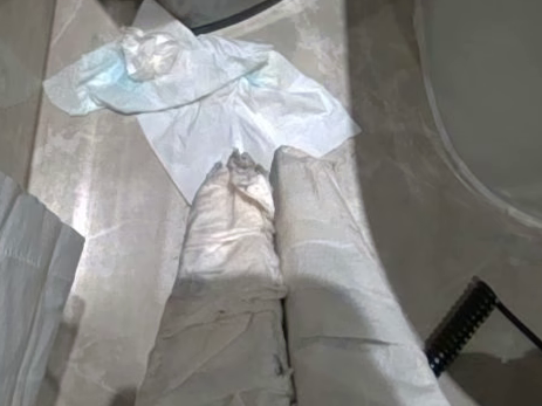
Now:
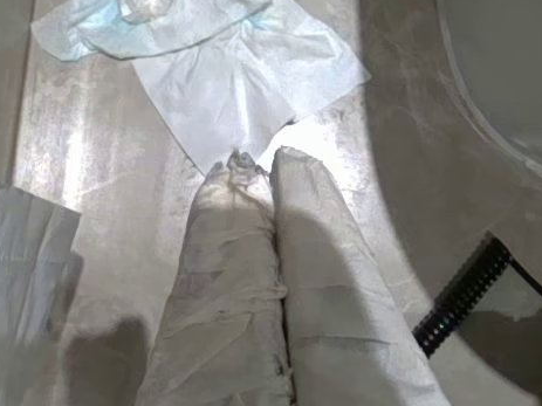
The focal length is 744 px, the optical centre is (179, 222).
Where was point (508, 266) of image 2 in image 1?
[495, 308]
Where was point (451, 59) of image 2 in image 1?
[434, 115]
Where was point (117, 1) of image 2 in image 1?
[124, 61]
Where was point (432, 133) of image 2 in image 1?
[419, 184]
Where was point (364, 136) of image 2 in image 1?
[355, 185]
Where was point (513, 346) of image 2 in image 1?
[502, 387]
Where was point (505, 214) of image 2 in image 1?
[490, 259]
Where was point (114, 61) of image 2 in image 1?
[120, 116]
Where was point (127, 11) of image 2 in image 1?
[132, 69]
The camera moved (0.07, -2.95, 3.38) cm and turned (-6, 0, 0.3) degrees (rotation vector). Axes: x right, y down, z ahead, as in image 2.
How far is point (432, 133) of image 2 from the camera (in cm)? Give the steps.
In image 1: (419, 184)
Lens distortion: small
With the camera's turn undone = (419, 184) rotated by (6, 0, -0.3) degrees = (421, 104)
Disparity in y = 104 - 133 = -29 px
Pixels from centre = 104 - 222 = -118 px
Depth = (focal length * move down - pixels from centre * move ahead) / disparity = (744 * (-2.95) - (-118) * 3.38) / (-29) = (-2194.8 - (-398.84)) / (-29) = -1795.96 / (-29) = 61.9 cm
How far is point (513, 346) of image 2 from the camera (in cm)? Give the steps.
In image 1: (502, 387)
Lens distortion: small
With the camera's turn undone = (502, 387) rotated by (6, 0, -0.3) degrees = (497, 305)
Disparity in y = 305 - 346 = -41 px
Pixels from centre = 305 - 222 = 83 px
Depth = (focal length * move down - pixels from centre * move ahead) / disparity = (744 * (-2.95) - 83 * 3.38) / (-41) = (-2194.8 - 280.54) / (-41) = -2475.34 / (-41) = 60.4 cm
